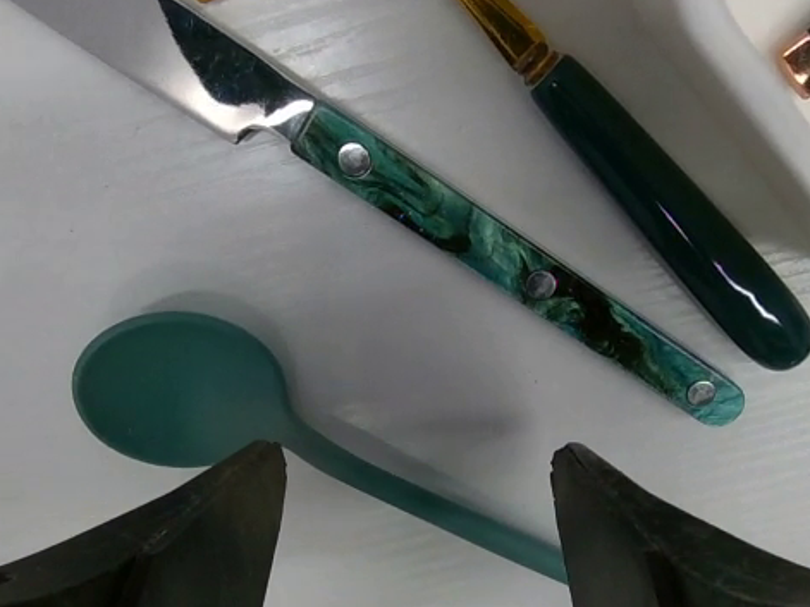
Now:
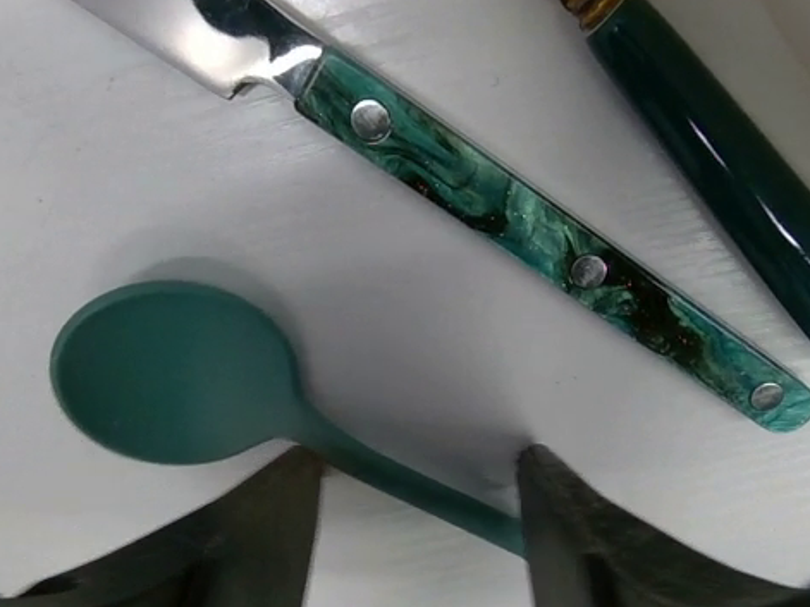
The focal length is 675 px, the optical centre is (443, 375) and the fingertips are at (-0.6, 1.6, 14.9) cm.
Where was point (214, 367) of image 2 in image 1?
[213, 382]
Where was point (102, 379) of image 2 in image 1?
[117, 394]
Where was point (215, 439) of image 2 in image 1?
[211, 447]
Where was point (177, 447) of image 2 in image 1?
[177, 455]
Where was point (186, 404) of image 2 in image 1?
[187, 416]
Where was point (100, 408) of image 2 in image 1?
[116, 419]
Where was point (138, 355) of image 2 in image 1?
[149, 372]
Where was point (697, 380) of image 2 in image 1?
[639, 379]
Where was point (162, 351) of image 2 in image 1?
[169, 369]
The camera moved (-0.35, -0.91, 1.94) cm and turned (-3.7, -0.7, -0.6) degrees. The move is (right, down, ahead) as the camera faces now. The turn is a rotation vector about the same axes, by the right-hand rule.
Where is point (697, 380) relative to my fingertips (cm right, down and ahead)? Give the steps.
Same point in image 1: (639, 379)
Lens distortion: small
With the camera's turn undone = (639, 379) rotated by (3.7, 0.7, 0.6) degrees = (648, 337)
Shift in x = 648 - 697 = -49 px
Pixels from centre = 648 - 443 = 205 px
Depth = (focal length * move right - pixels from centre * move ahead) / shift = (675 * (-0.35) - 205 * 1.94) / (-49) = (-236.25 - 397.7) / (-49) = -633.95 / (-49) = 12.9 cm
Right of the camera = (x - centre x) * depth / focal length = (697 - 443) * 12.9 / 675 = 4.9 cm
Down from the camera = (y - centre y) * depth / focal length = (380 - 375) * 12.9 / 675 = 0.1 cm
Offset = (right, down, depth) - fingertips = (4.9, 0.1, 12.9) - (-0.6, 1.6, 14.9) = (5.5, -1.5, -2.0) cm
If I closed now, would that point be between the fingertips? no
